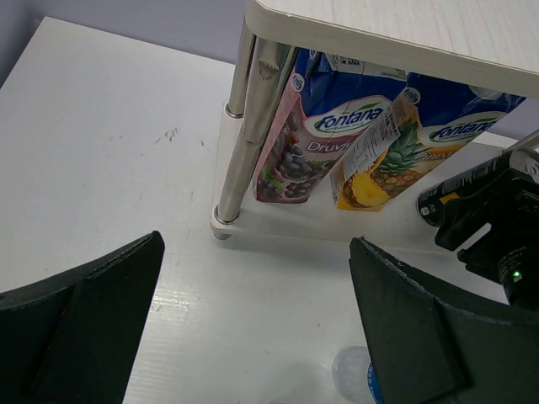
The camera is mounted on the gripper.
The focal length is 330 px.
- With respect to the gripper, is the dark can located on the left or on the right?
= right
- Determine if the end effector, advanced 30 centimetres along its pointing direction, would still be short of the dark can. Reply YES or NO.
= NO
